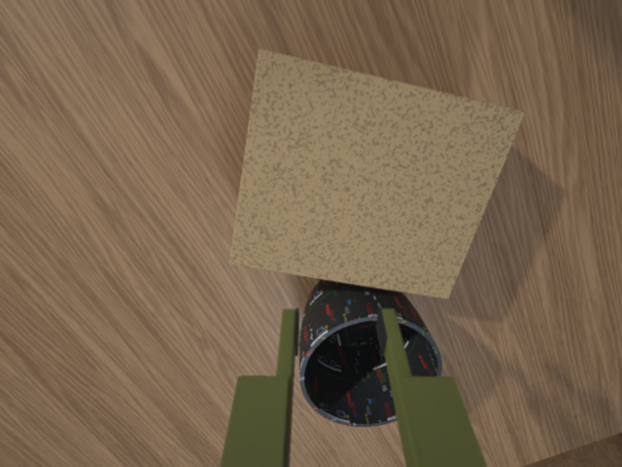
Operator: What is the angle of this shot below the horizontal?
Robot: ~67 degrees
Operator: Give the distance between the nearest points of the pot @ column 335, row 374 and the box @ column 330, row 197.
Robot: ~1.7 cm
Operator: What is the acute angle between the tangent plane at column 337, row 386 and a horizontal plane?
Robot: ~87 degrees
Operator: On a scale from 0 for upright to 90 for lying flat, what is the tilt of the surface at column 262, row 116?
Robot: ~90 degrees
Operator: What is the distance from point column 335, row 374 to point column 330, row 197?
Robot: ~19.2 cm
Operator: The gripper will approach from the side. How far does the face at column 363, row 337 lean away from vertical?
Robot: ~90 degrees
